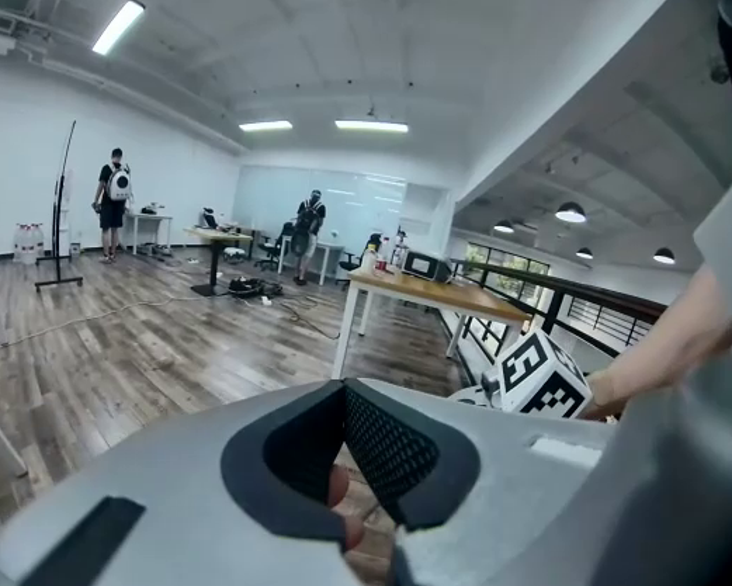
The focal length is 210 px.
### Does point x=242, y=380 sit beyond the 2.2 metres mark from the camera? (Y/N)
N

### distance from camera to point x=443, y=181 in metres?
Looks like 3.89 metres.

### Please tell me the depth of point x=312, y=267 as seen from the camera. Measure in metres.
Roughly 4.75 metres.

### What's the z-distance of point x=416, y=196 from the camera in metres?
Approximately 4.27 metres.

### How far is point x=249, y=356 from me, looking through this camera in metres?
Estimated at 1.39 metres.

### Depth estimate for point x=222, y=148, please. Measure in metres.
That's 3.97 metres.

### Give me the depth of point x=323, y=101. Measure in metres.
Roughly 3.11 metres.

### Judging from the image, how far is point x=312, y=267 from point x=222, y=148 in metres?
3.99 metres or so.

